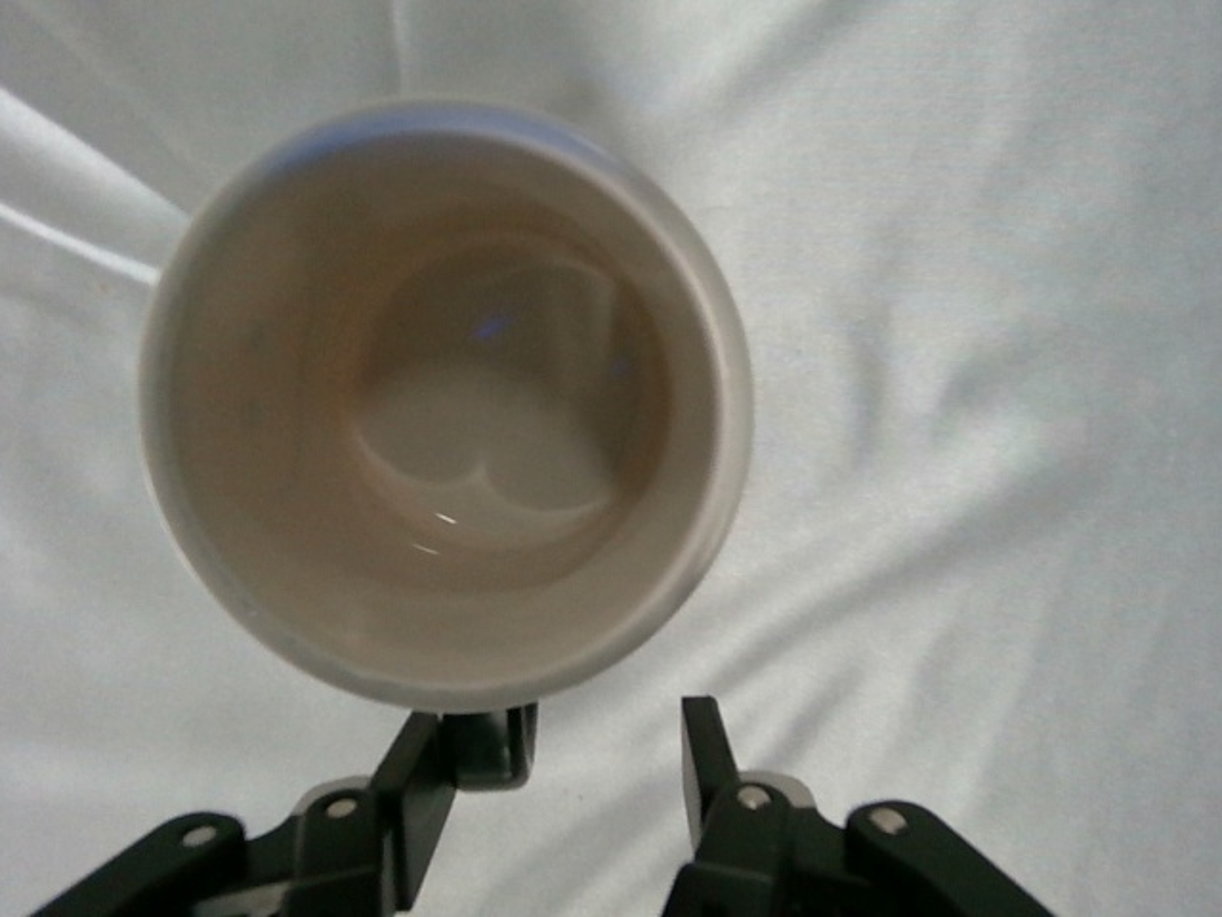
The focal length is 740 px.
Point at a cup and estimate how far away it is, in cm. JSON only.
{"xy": [447, 373], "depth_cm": 17.8}
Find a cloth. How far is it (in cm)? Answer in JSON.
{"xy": [951, 201], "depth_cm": 19.2}
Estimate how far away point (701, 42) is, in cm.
18.2
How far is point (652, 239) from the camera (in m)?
0.16
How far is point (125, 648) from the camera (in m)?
0.20
